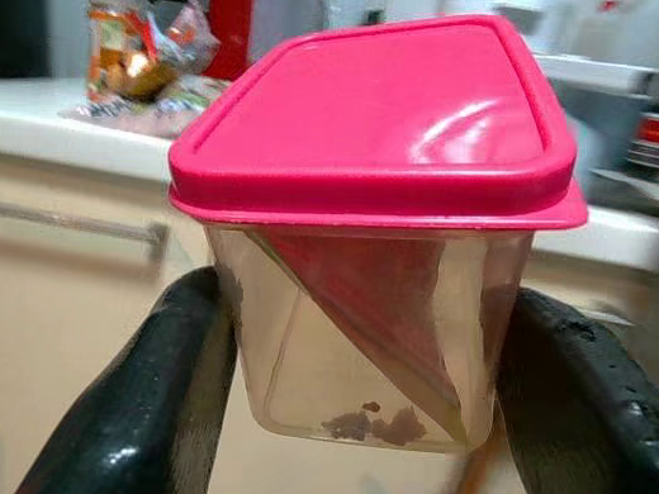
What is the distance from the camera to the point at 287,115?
3.88 inches

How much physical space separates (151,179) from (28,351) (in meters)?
0.261

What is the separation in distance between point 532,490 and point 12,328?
610 mm

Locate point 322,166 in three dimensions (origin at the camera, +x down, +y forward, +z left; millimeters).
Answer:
(-11, 70, 1)

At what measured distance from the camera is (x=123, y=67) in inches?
20.40

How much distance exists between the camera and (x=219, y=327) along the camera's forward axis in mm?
85

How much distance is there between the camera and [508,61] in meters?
0.113

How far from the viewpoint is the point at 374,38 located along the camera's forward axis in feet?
0.463

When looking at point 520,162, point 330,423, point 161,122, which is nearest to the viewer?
point 520,162

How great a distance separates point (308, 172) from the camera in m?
0.069

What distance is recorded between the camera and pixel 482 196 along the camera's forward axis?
67 millimetres

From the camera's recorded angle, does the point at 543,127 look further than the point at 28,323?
No

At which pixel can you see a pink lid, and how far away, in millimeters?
[374,120], 89 millimeters

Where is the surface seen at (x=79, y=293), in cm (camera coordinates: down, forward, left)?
(4.8, 52.8, 26.0)

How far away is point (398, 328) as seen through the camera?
9.1cm

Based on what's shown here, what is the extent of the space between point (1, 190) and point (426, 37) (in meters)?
0.503

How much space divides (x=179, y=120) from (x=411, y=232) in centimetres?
45.0
